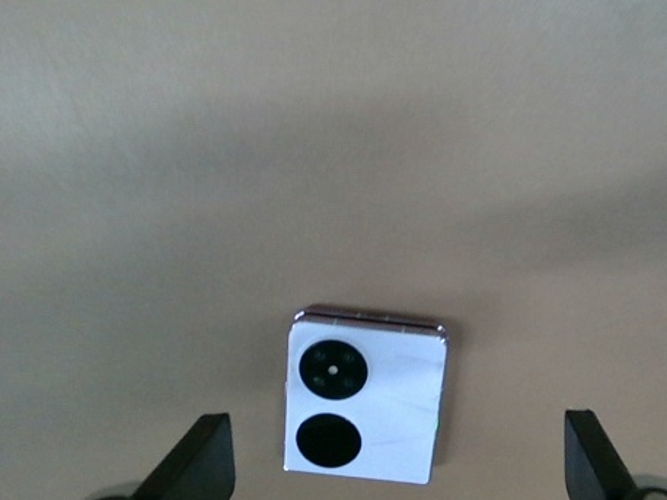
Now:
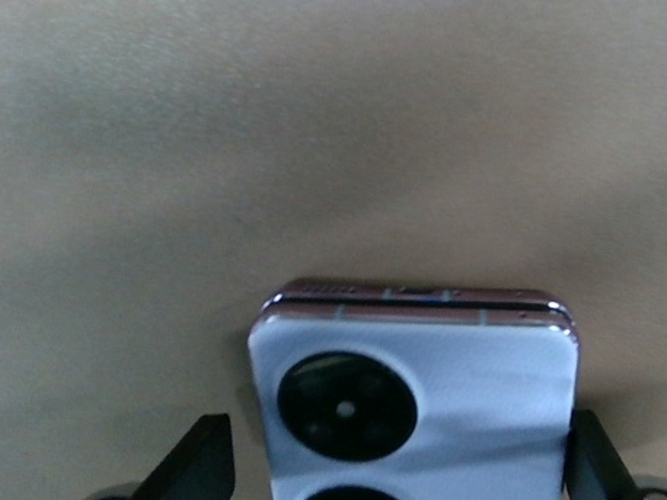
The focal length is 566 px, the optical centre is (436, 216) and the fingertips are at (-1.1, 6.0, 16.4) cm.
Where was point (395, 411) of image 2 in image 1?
[357, 372]
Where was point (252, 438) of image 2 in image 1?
[272, 393]
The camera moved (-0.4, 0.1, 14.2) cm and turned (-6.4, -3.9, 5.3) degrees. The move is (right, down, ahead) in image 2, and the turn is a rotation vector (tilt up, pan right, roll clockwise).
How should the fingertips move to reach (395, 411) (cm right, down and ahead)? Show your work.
In image 1: (357, 372)
Lens distortion: small
Corrected for the turn = (357, 372) rotated by (6.4, 3.9, -5.3) degrees = (409, 310)
Disparity in y = 310 − 411 = -101 px
Pixels from centre = 310 − 216 = 94 px
Depth = (focal length × move down − pixels from centre × move ahead) / disparity = (566 × 0.1 − 94 × 14.2) / (-101) = (56.6 − 1334.8) / (-101) = -1278.2 / (-101) = 12.7 cm
Right of the camera = (x − centre x) × depth / focal length = (395 − 436) × 12.7 / 566 = -0.9 cm
Down from the camera = (y − centre y) × depth / focal length = (411 − 216) × 12.7 / 566 = 4.4 cm
Offset = (right, down, depth) − fingertips = (-0.9, 4.4, 12.7) − (-1.1, 6.0, 16.4) = (0.2, -1.6, -3.7) cm
Between the fingers? no
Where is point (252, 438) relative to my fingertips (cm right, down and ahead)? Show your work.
In image 1: (272, 393)
Lens distortion: small
Corrected for the turn = (272, 393) rotated by (6.4, 3.9, -5.3) degrees = (330, 335)
Disparity in y = 335 − 438 = -103 px
Pixels from centre = 335 − 216 = 119 px
Depth = (focal length × move down − pixels from centre × move ahead) / disparity = (566 × 0.1 − 119 × 14.2) / (-103) = (56.6 − 1689.8) / (-103) = -1633.2 / (-103) = 15.9 cm
Right of the camera = (x − centre x) × depth / focal length = (252 − 436) × 15.9 / 566 = -5.2 cm
Down from the camera = (y − centre y) × depth / focal length = (438 − 216) × 15.9 / 566 = 6.2 cm
Offset = (right, down, depth) − fingertips = (-5.2, 6.2, 15.9) − (-1.1, 6.0, 16.4) = (-4.1, 0.2, -0.5) cm
Between the fingers? maybe
